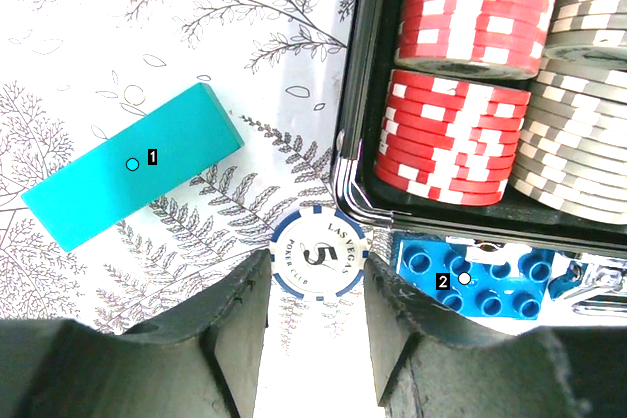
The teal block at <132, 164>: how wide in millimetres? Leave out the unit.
24
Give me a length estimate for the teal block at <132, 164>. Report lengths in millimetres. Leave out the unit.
76
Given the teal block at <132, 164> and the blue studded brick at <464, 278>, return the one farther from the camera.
blue studded brick
